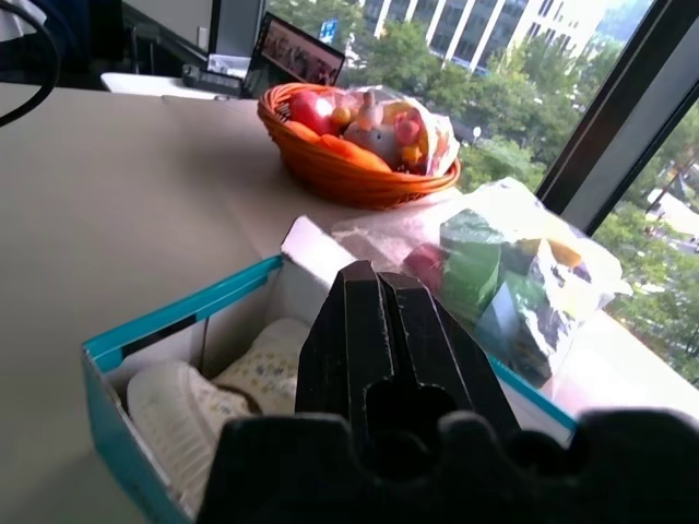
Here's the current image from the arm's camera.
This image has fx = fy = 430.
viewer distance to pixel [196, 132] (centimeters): 57
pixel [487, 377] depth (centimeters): 7
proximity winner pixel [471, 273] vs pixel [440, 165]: pixel [471, 273]
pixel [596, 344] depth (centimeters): 47
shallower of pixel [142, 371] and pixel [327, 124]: pixel [142, 371]
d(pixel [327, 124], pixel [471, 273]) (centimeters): 27
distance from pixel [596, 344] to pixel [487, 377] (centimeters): 48
